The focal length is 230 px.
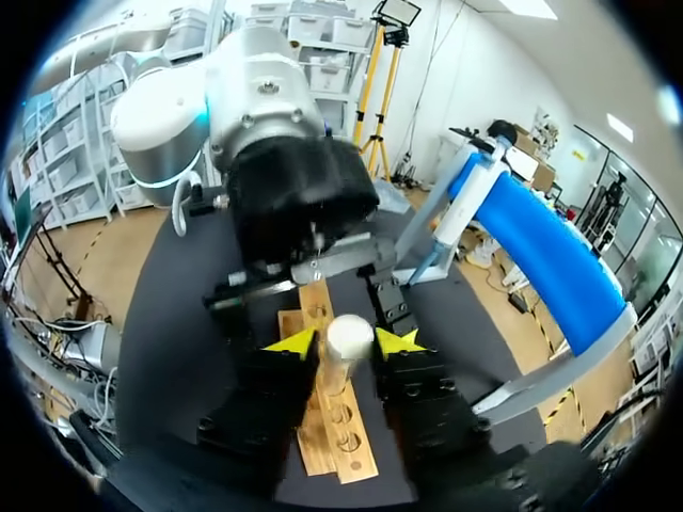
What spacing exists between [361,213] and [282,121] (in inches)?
3.71

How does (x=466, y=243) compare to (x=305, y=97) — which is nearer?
(x=305, y=97)

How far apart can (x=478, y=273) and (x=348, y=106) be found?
192.3 cm

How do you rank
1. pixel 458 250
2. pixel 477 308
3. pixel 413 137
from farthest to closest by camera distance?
pixel 413 137 > pixel 458 250 > pixel 477 308

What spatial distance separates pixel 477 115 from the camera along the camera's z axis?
7.283 ft

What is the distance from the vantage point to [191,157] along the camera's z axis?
184 millimetres

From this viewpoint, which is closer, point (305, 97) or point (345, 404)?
point (305, 97)

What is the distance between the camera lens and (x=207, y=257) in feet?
1.262

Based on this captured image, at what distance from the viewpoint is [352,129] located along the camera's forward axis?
6.658ft

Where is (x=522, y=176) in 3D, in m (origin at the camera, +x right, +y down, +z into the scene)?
(1.556, -0.641, 1.459)

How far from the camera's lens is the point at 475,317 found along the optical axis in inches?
14.65

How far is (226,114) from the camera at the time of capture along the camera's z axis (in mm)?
122

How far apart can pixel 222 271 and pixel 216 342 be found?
14.2 centimetres

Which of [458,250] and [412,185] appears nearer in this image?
[458,250]

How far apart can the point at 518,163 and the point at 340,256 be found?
2.163 m

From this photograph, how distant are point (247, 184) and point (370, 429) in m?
0.302

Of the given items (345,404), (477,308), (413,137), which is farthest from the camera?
(413,137)

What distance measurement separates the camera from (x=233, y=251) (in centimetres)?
40.9

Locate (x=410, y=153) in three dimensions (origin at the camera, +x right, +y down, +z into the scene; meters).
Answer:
(0.754, -1.128, 2.403)

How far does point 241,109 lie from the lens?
0.119 meters

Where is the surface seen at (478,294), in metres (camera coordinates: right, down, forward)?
(0.995, 0.344, 1.458)

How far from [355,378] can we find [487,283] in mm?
1719

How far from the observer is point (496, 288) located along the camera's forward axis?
1.529 meters
